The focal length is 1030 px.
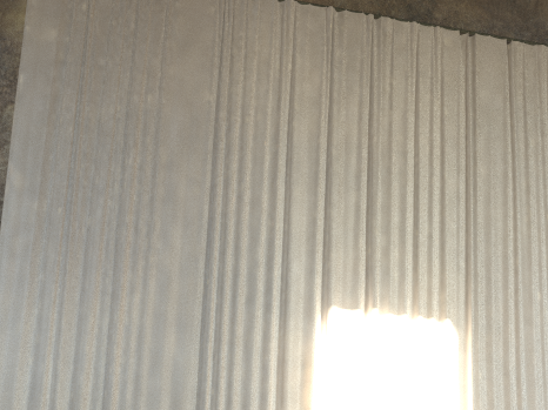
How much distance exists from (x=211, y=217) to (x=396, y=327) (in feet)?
9.13

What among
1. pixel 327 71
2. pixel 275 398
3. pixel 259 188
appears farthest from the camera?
pixel 327 71

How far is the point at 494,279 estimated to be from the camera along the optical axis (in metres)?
14.0

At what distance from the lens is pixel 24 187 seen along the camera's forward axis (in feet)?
41.5

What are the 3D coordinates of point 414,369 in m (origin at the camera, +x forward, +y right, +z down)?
(13.27, 1.81, 2.12)

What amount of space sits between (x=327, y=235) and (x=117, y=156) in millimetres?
2885

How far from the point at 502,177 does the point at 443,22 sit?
2448 mm

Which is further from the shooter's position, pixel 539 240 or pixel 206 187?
pixel 539 240

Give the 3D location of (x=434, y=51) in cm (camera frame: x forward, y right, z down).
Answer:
(1496, 222, -210)

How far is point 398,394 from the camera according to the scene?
13.1m

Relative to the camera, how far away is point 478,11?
1559cm

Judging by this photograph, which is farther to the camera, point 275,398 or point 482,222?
point 482,222

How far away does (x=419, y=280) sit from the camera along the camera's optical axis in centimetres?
1365

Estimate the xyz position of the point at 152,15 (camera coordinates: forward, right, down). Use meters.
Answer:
(13.91, -1.60, -2.44)

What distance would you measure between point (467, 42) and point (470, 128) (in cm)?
134

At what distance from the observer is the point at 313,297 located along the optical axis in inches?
518

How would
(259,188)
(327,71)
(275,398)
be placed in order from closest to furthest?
1. (275,398)
2. (259,188)
3. (327,71)

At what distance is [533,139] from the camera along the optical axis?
48.9 feet

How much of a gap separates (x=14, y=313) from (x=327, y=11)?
6.01 m

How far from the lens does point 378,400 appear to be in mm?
12998

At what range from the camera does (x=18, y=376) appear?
1178 centimetres

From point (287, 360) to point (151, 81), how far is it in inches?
157

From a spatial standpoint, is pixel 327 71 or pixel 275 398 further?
pixel 327 71
